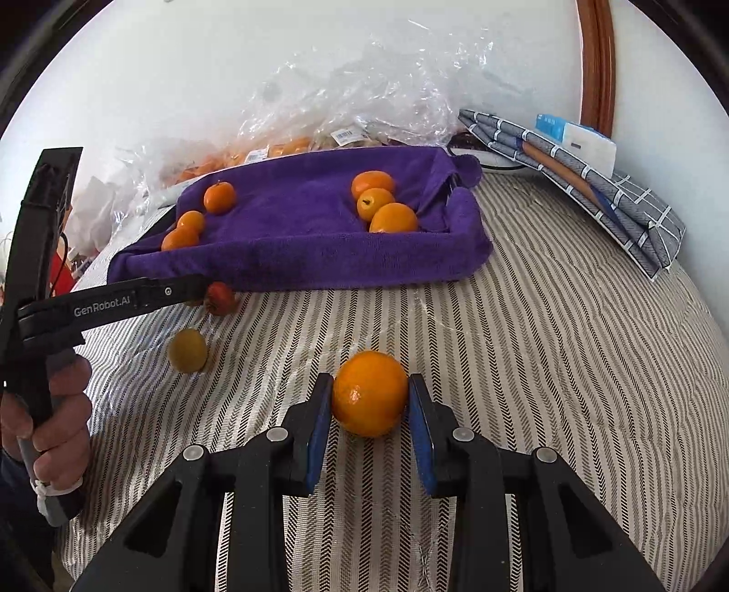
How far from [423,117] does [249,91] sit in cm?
33.7

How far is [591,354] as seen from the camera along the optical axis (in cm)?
13.0

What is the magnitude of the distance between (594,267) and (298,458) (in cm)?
24.8

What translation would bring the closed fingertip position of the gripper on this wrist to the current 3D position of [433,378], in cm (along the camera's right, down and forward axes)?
(3.1, -0.2, 0.6)

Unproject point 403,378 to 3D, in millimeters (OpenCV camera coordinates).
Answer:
(14, 27, 109)

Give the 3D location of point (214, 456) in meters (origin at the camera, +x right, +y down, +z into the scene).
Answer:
(-0.046, 0.043, 0.066)

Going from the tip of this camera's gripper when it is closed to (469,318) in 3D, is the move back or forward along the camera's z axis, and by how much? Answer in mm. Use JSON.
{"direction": "forward", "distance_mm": 29}

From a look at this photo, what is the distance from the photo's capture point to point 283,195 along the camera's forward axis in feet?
0.965

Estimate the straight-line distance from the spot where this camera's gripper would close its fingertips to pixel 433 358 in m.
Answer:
0.037

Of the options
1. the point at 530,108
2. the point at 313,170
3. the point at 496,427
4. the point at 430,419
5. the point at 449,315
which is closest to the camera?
the point at 430,419

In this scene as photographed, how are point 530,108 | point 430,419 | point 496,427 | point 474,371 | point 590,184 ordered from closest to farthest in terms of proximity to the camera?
point 430,419, point 496,427, point 474,371, point 590,184, point 530,108

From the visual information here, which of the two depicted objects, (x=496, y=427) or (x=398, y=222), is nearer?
(x=496, y=427)

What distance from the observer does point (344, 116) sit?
345mm

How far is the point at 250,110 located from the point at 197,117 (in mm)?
139

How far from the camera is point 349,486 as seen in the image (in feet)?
0.336

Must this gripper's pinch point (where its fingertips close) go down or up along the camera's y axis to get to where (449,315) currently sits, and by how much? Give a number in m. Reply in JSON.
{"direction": "up", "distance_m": 0.033}

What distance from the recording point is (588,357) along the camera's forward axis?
0.423 feet

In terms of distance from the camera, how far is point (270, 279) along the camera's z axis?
0.185 m

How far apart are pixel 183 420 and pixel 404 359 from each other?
0.434 ft

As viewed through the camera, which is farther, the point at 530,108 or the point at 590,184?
the point at 530,108

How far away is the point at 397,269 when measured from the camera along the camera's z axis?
16.8cm

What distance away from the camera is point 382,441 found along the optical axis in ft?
0.381

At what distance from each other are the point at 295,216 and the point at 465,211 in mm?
159

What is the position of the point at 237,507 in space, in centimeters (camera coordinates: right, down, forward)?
(-2.9, 4.4, 4.6)

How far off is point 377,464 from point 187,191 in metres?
0.392

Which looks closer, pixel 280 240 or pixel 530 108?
pixel 280 240

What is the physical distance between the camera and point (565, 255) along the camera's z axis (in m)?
0.190
